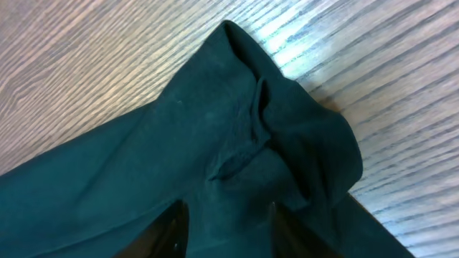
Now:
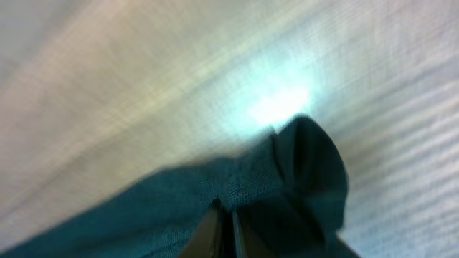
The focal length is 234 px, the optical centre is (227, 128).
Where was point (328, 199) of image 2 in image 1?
[296, 113]
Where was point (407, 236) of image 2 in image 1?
[391, 151]
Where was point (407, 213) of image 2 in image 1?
[393, 122]
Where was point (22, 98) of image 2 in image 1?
out of view
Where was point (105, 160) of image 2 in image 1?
[33, 91]
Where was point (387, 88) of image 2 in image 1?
out of view
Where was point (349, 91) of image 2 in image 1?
out of view
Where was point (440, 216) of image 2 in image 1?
[435, 123]
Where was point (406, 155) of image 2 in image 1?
[399, 44]
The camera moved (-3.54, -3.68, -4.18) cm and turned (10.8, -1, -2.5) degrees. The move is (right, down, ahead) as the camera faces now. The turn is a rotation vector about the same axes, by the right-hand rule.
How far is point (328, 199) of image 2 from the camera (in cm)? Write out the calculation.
Match in image 1: (296, 113)
Lens distortion: small
Without the rotation = (296, 113) rotated by (-10.8, 1, 2.5) degrees = (301, 160)
Parallax in y = 160 − 199 = -39 px
Pixels from centre = 160 − 128 = 32 px
Depth = (focal length × move down − pixels from centre × move ahead) / parallax = (234 × (-3.68) − 32 × (-4.18)) / (-39) = (-861.12 − (-133.76)) / (-39) = -727.36 / (-39) = 18.7 cm
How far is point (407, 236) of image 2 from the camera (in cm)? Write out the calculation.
Match in image 1: (391, 151)
Lens distortion: small
Without the rotation = (391, 151) rotated by (-10.8, 1, 2.5) degrees = (402, 205)
Parallax in y = 205 − 236 = -31 px
Pixels from centre = 205 − 128 = 77 px
Depth = (focal length × move down − pixels from centre × move ahead) / parallax = (234 × (-3.68) − 77 × (-4.18)) / (-31) = (-861.12 − (-321.86)) / (-31) = -539.26 / (-31) = 17.4 cm
